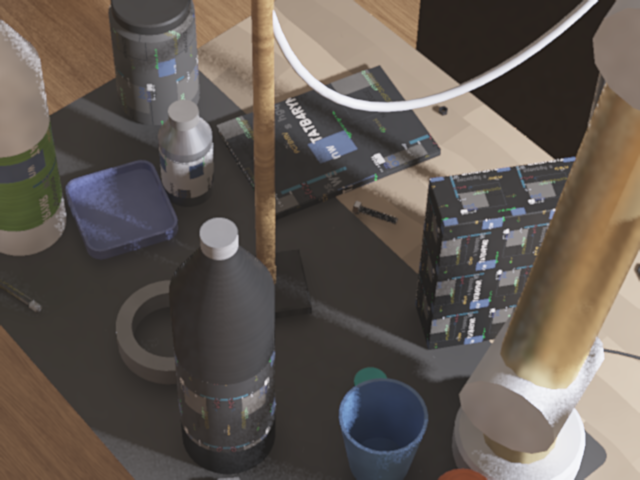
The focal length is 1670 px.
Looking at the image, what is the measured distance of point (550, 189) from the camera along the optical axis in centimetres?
150.2

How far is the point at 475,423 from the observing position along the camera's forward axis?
1473 millimetres

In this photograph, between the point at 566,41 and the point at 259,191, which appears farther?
the point at 566,41

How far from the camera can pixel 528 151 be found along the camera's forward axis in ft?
5.874

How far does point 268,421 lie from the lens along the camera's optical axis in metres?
1.513

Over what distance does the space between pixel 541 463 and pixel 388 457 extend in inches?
5.88

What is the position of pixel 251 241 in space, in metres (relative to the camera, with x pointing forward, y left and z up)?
(1.710, 0.070, -0.002)

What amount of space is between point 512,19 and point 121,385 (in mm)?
735

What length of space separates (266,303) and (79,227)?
392 mm

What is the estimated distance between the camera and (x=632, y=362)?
1.629m

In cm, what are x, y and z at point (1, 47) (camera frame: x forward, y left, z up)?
(149.3, 28.5, 17.2)

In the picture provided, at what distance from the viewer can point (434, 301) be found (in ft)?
5.142

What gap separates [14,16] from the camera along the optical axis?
9.589ft

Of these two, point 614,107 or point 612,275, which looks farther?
point 612,275

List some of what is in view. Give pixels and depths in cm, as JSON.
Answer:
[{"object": "book", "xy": [333, 142], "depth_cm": 177.9}, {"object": "cup", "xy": [382, 428], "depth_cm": 155.9}]

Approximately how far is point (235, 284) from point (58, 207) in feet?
1.290

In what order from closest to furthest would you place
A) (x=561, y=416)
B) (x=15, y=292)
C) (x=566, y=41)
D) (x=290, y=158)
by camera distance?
(x=561, y=416)
(x=15, y=292)
(x=290, y=158)
(x=566, y=41)

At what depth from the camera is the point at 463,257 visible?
1518 mm
